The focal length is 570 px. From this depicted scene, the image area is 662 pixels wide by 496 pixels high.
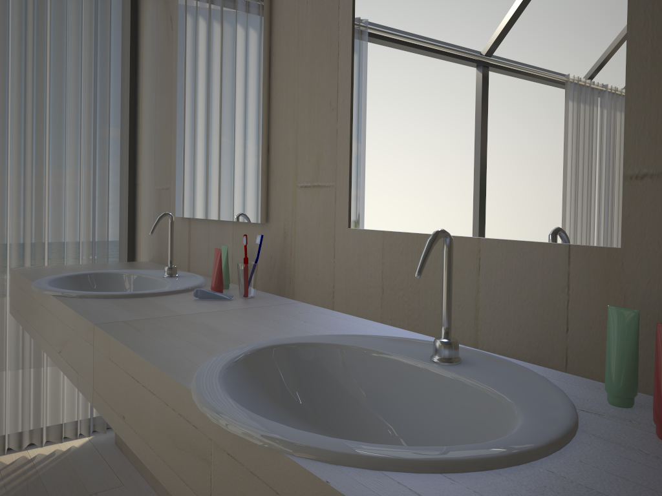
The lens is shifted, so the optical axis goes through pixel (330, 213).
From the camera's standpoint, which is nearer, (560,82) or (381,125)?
(560,82)

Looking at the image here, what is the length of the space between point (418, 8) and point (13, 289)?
1.77 m

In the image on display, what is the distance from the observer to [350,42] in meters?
1.37

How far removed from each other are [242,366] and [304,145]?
732 millimetres

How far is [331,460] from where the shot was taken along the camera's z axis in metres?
0.58

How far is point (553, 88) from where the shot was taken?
0.94 meters

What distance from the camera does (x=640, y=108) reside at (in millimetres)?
829

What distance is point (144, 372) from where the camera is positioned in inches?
37.7

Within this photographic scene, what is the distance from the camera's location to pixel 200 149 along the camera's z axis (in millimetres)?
2006

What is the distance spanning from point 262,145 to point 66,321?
2.29 ft

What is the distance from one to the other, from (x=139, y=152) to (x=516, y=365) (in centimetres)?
213

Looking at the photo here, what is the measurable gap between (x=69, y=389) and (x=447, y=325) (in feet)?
6.71

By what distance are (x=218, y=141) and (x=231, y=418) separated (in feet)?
4.40

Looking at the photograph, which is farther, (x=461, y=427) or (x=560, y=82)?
(x=560, y=82)

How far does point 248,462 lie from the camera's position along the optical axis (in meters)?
0.67

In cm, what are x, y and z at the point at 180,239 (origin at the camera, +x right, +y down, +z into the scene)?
(-58, 10, 221)

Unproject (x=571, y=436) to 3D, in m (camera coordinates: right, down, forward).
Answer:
(0.27, 0.25, 0.65)

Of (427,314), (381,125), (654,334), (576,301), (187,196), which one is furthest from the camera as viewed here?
(187,196)

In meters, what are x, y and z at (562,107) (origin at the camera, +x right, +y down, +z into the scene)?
(0.38, -0.17, 0.93)

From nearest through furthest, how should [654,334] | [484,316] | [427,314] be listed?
[654,334] → [484,316] → [427,314]

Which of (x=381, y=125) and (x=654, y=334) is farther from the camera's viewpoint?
(x=381, y=125)

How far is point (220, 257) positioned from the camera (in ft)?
5.29

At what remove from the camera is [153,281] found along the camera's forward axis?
1915 millimetres
